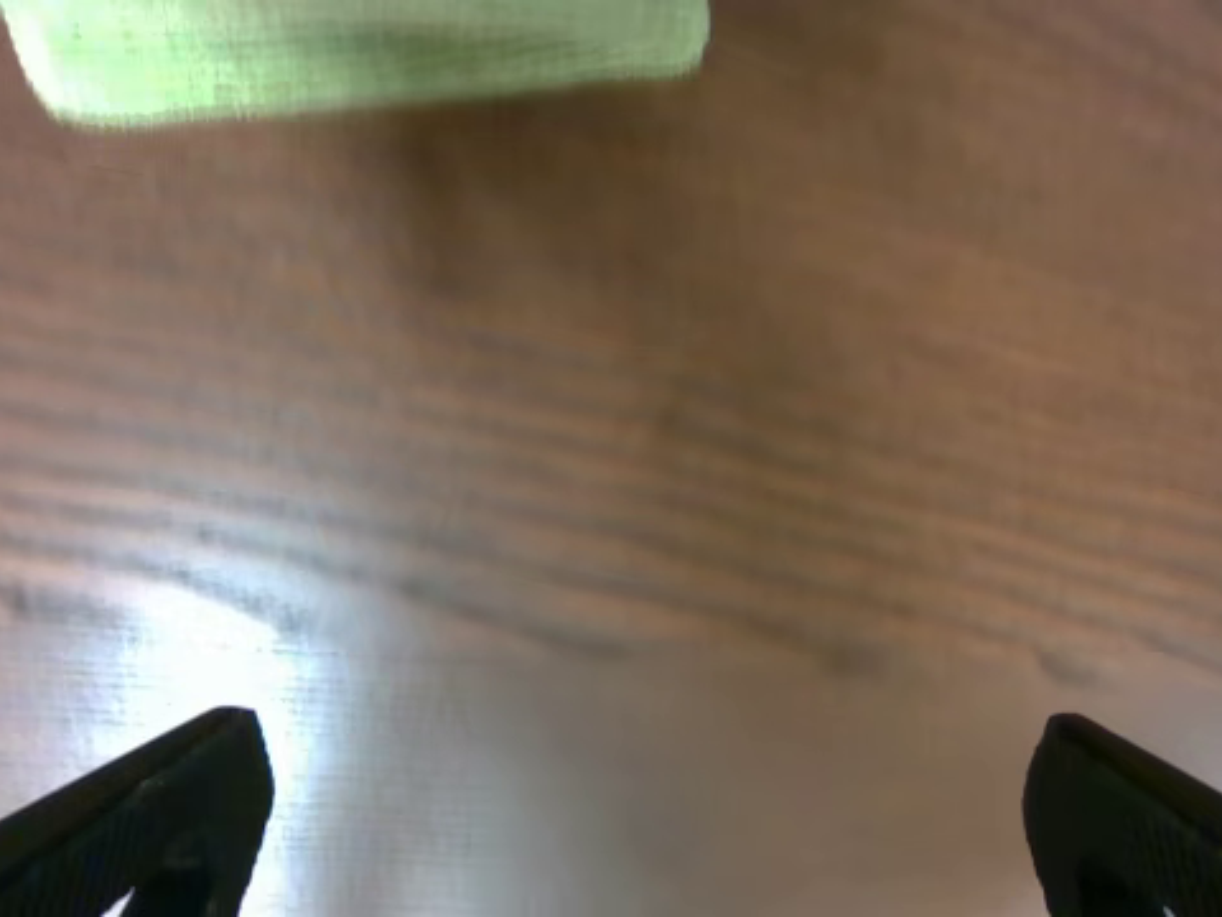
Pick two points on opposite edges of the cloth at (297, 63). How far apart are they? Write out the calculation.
Actual size ≈ 15.2 cm
Endpoints: (21, 63), (698, 63)
Size in the image = 698 - 21 = 677 px
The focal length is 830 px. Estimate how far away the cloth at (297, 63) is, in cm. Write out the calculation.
Depth = focal length * actual size / size in the image = 830 * 15.2 / 677 = 18.6 cm
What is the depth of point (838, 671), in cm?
26.2
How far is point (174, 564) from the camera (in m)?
0.203
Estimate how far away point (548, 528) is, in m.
0.227
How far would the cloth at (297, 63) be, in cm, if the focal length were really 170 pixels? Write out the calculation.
Depth = focal length * actual size / size in the image = 170 * 15.2 / 677 = 3.8 cm
